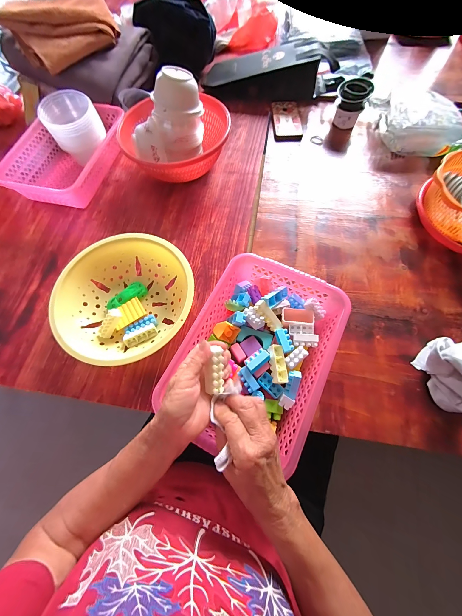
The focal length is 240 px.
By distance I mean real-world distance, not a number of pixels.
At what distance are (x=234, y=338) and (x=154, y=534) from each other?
26.3 cm

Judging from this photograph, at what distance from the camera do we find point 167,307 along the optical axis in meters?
0.49

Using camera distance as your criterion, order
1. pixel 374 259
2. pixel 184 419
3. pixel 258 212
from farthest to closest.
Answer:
1. pixel 258 212
2. pixel 374 259
3. pixel 184 419

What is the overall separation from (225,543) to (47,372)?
1.339 ft

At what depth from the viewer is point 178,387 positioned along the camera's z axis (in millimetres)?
278

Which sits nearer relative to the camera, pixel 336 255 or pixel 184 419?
pixel 184 419

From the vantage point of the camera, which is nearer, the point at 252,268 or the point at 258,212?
the point at 252,268

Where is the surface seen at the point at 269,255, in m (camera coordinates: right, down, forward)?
(0.085, -0.114, 0.526)

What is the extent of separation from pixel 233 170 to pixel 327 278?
0.37m

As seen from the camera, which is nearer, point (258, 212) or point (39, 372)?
point (39, 372)

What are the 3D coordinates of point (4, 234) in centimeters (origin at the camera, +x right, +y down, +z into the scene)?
(-54.4, -17.8, 57.9)

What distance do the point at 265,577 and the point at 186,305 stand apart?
34.9 centimetres

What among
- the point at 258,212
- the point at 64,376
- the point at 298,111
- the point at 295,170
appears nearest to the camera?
the point at 64,376

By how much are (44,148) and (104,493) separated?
81.6 cm

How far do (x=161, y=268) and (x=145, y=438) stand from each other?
0.33 m

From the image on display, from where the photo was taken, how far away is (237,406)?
0.28m

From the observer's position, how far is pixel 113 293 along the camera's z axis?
509 mm

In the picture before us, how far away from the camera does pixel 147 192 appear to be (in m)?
0.61

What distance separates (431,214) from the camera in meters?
0.53

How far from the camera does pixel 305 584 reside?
24.5cm

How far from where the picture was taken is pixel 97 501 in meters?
0.27

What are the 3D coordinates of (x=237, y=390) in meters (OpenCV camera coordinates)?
(0.009, 0.111, 0.323)

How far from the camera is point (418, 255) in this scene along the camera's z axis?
1.666 feet
